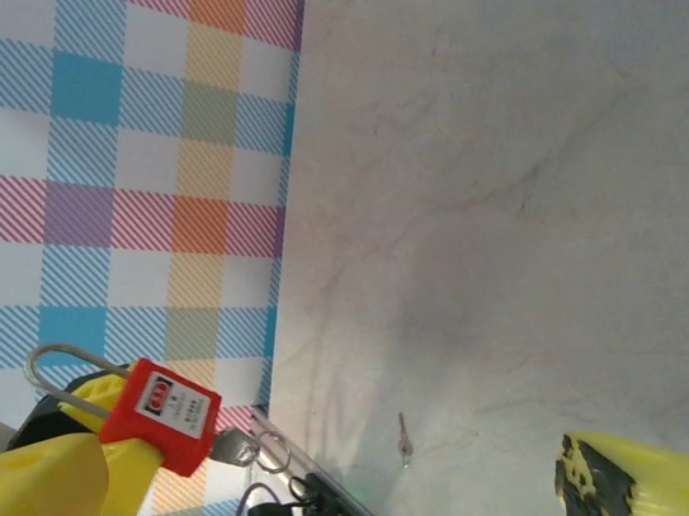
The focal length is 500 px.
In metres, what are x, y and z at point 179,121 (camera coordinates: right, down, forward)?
(-0.250, -0.208, 0.748)

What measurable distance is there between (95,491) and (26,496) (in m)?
0.022

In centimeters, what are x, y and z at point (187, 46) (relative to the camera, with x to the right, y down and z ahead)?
(-23.7, -31.9, 74.4)

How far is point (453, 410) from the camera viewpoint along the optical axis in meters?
0.470

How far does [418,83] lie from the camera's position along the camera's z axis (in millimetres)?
541

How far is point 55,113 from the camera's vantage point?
2.160 ft

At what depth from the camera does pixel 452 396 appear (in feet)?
1.552

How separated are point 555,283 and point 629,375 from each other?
0.084m

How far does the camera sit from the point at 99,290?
708mm

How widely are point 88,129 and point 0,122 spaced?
0.342 feet

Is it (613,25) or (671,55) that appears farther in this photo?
(613,25)

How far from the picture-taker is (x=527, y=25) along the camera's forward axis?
429 mm

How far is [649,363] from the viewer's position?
0.332 metres

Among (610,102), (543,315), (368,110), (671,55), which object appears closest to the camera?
(671,55)

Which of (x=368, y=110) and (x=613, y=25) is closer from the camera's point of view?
(x=613, y=25)

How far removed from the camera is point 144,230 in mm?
735

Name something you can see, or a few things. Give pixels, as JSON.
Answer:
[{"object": "key", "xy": [236, 446]}]

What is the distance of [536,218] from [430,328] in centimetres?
15.5
